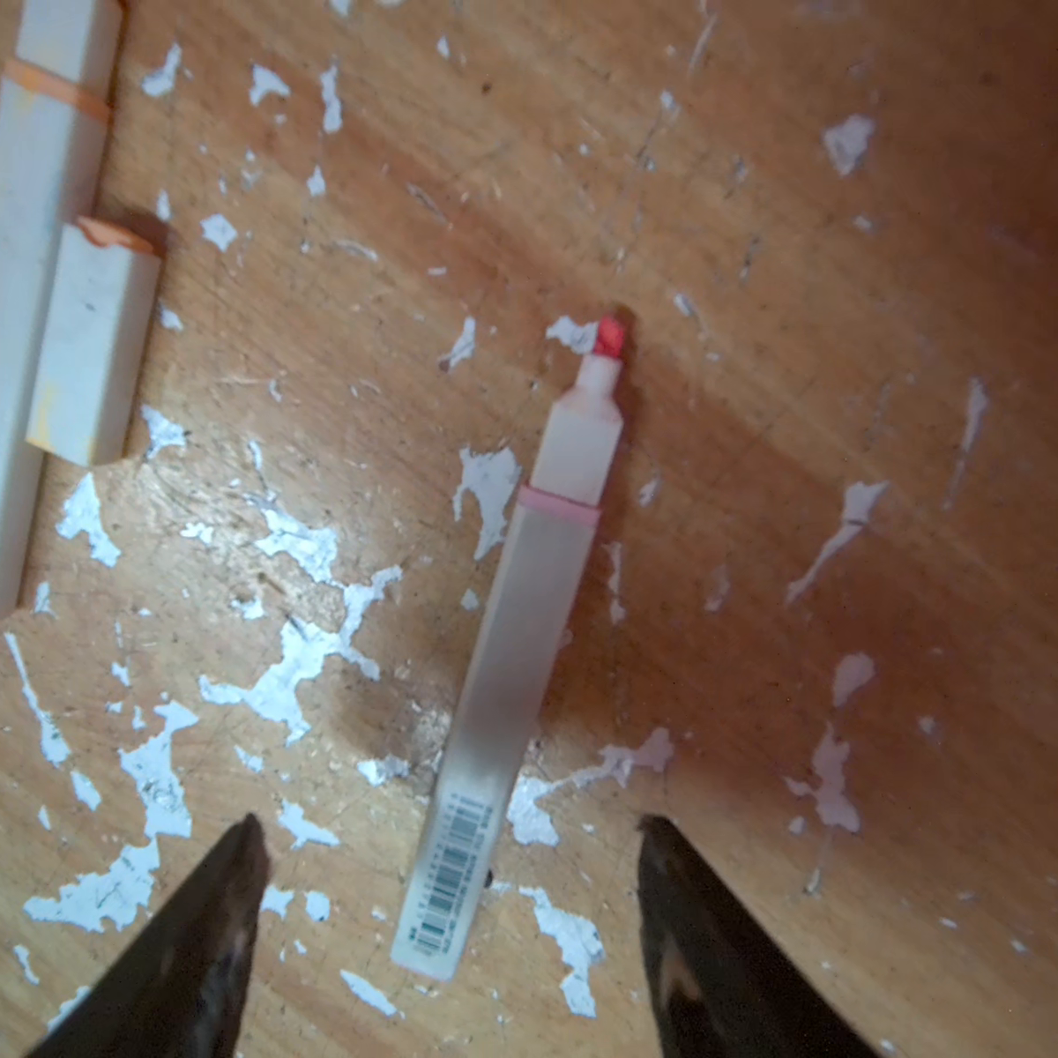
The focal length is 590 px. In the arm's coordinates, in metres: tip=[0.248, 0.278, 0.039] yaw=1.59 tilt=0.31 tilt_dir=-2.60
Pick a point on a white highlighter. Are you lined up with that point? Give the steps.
White highlighter: at (549, 541)
Where the gripper would land: (458, 787)
Error right in the picture ≈ 0.015 m
Error up in the picture ≈ 0.045 m
Picture right, in the arm's axes = (cos(yaw), sin(yaw)) = (cos(1.59), sin(1.59)) = (-0.019, 1.000)
Picture up, in the arm's axes = (-sin(yaw), cos(yaw)) = (-1.000, -0.019)
Move = error right × picture right + error up × picture up = 0.015 × (-0.019, 1.000) + 0.045 × (-1.000, -0.019) = (-0.045, 0.014) m
Target = tip + move = (0.248, 0.278) + (-0.045, 0.014) = (0.203, 0.292) m
Distance to move = √((-0.045)² + 0.014²) = 0.047 m
Lined up (within 0.02 m)? 0.047 ≥ 0.02, so no
